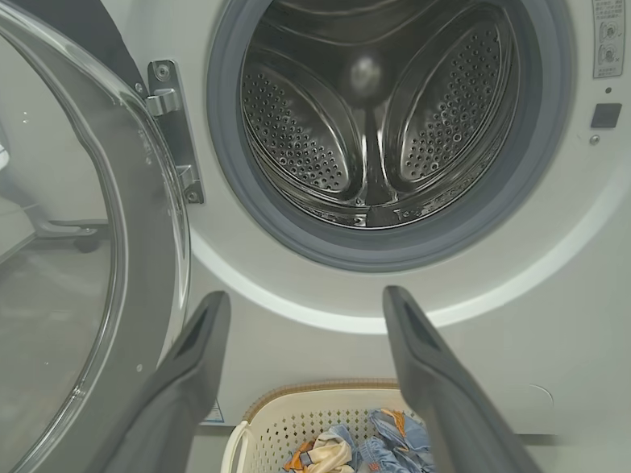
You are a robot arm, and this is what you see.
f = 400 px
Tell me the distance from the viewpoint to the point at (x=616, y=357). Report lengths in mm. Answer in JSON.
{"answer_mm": 464}
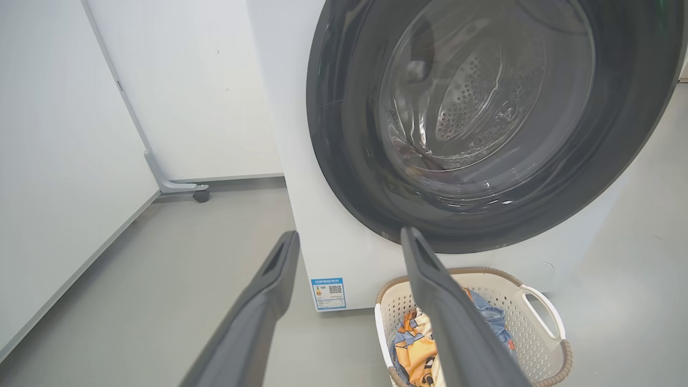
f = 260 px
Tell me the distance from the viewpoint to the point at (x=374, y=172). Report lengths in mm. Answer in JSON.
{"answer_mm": 389}
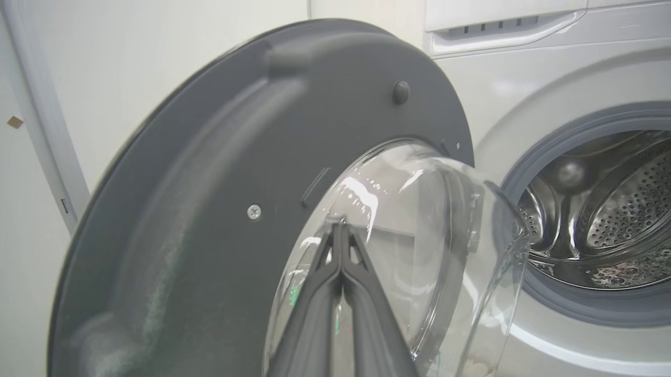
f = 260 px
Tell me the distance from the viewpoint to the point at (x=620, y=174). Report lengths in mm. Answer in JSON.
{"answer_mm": 340}
